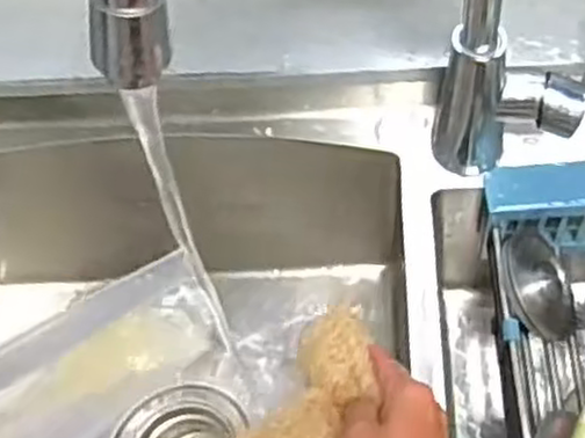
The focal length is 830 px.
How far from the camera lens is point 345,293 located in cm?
78.8

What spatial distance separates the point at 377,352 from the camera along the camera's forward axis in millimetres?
534

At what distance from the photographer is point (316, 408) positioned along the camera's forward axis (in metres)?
0.517

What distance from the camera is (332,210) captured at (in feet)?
2.367

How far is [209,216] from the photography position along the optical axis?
73.8cm

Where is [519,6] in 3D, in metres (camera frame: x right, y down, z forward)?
(0.173, -0.161, 0.593)

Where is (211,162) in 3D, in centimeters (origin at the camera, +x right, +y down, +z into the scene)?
(-6.0, -4.8, 69.3)

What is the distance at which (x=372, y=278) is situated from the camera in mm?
781

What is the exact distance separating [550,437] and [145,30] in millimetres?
389

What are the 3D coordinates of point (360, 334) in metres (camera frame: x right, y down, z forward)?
(0.048, 0.073, 0.552)

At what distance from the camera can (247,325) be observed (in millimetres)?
758

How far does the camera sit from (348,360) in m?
0.537

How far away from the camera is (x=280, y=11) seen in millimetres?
665
